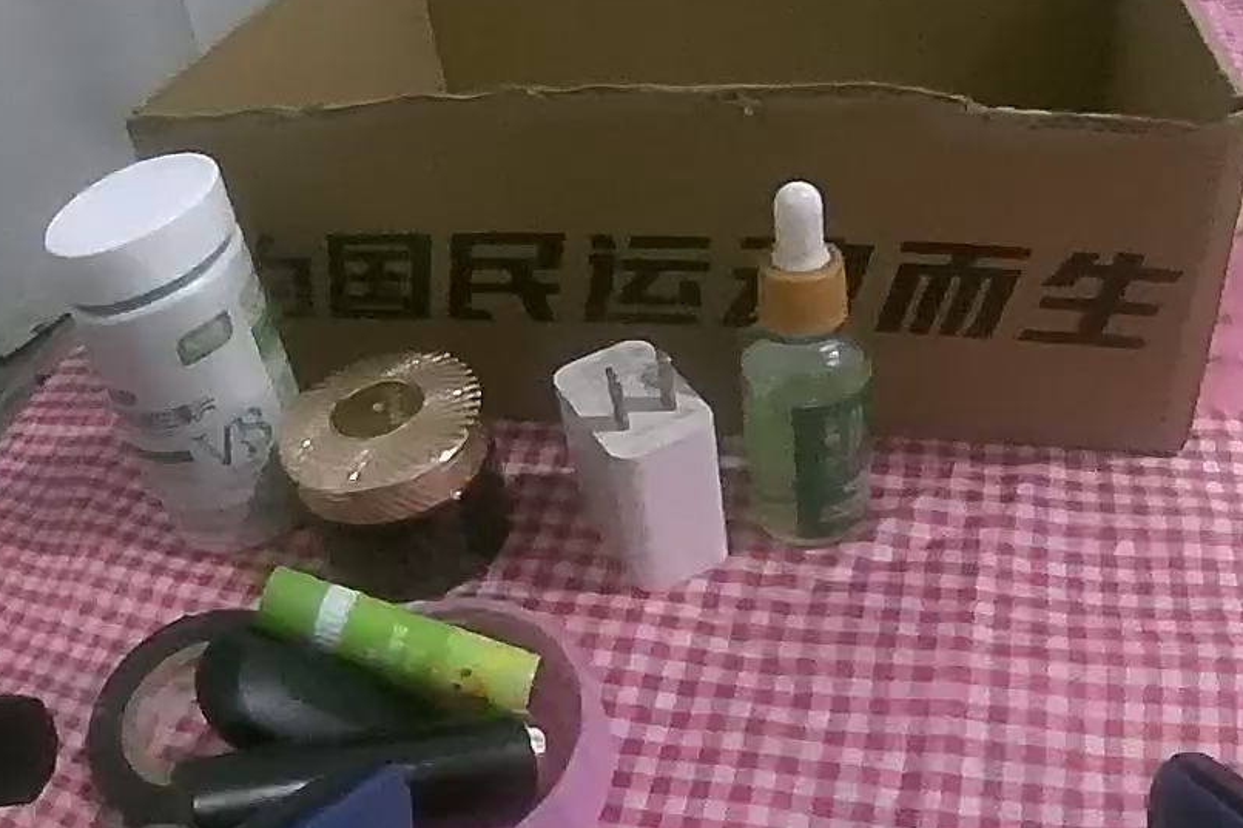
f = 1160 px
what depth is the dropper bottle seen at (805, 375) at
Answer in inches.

approx. 10.4 in

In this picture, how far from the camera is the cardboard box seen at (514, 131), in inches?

approx. 10.5 in

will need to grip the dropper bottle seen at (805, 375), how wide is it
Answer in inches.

approx. 1.2 in

